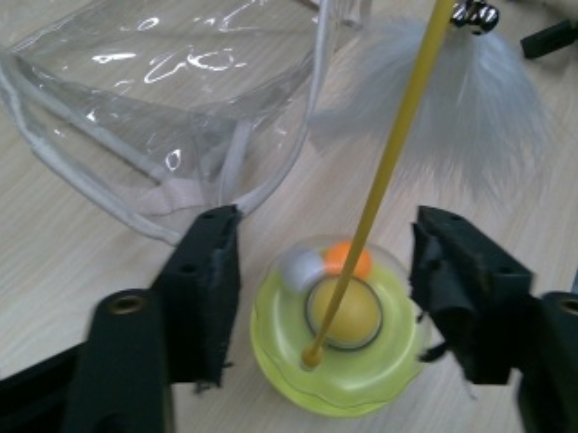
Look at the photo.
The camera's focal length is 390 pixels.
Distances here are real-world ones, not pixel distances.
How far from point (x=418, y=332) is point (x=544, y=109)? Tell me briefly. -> About 11.2 inches apart.
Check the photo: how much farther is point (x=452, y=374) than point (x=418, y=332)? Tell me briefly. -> Something like 1.9 inches.
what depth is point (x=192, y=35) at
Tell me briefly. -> The camera is 13.6 inches from point (x=192, y=35).
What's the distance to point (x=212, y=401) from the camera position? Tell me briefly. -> It's about 8.4 inches away.
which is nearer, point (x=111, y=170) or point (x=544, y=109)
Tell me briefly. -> Should be point (x=111, y=170).
